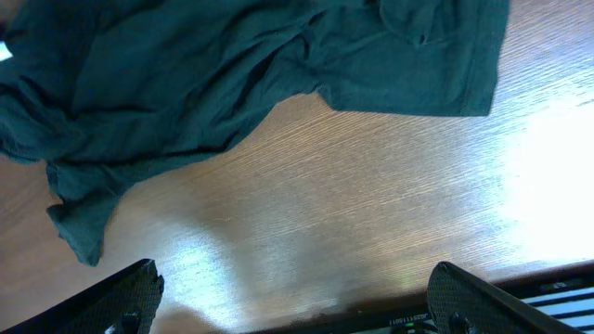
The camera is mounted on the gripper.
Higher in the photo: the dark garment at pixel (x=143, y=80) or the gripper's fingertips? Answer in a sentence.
The dark garment at pixel (x=143, y=80) is higher in the photo.
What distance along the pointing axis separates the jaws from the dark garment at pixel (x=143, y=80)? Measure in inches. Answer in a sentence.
The dark garment at pixel (x=143, y=80) lies ahead of the gripper tips, along the gripper axis, by 10 in.
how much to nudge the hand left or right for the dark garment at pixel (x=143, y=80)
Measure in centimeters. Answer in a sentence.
Compared with the fingertips, the dark garment at pixel (x=143, y=80) sits off to the side by 17 cm to the left.
